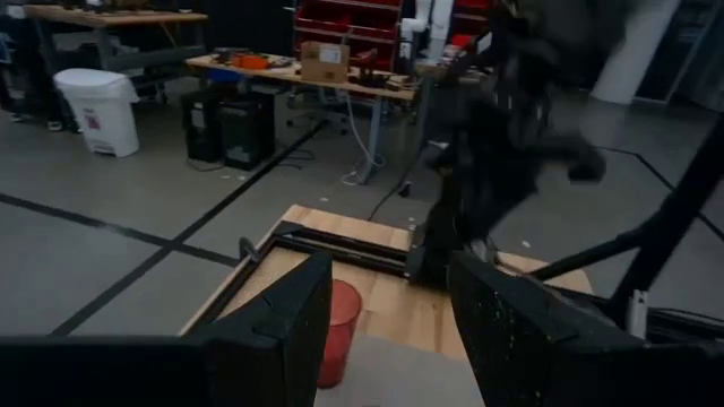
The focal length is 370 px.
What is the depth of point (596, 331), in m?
0.061
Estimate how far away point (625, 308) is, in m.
0.691
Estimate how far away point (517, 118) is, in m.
0.344
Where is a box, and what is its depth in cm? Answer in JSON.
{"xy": [325, 57], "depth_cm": 271.5}
